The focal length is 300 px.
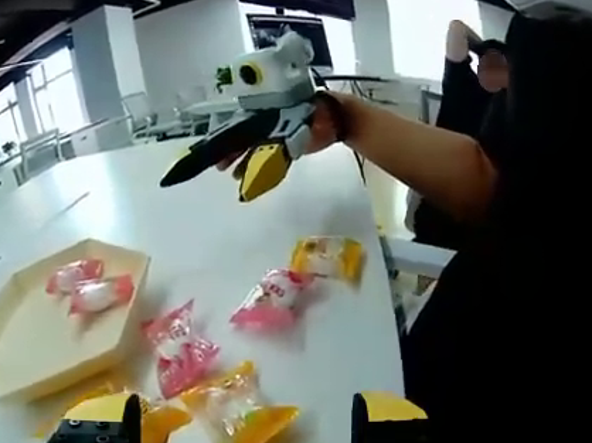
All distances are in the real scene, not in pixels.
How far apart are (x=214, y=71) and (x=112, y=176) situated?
13.148 ft

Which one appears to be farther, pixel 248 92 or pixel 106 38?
pixel 106 38

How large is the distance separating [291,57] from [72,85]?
5457 millimetres

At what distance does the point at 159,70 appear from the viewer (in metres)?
3.906

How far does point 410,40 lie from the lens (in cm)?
356.8

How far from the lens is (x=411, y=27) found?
136.69 inches

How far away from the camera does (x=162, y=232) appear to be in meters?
0.357

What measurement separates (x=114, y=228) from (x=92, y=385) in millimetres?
277

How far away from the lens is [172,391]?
16.0 cm

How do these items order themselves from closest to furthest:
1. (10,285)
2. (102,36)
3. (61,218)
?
(10,285)
(61,218)
(102,36)

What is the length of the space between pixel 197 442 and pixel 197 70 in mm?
4714

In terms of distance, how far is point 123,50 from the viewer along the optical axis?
3.206 m

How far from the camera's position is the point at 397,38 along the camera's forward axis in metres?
3.598

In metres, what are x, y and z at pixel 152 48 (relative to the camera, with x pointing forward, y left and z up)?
(3.747, 2.088, 2.795)

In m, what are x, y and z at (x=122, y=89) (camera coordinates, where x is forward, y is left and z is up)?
(3.270, 2.225, 1.857)

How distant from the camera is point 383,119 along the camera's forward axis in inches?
13.31

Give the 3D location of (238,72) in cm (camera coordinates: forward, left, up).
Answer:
(27.7, 5.3, 15.3)

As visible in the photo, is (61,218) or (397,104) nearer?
(61,218)

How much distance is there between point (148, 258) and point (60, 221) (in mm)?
348

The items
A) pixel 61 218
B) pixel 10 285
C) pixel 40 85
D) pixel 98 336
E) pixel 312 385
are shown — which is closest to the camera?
pixel 312 385

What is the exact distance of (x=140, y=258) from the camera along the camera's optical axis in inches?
9.91

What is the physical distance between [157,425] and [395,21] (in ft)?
15.724

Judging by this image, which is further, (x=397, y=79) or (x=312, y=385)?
(x=397, y=79)
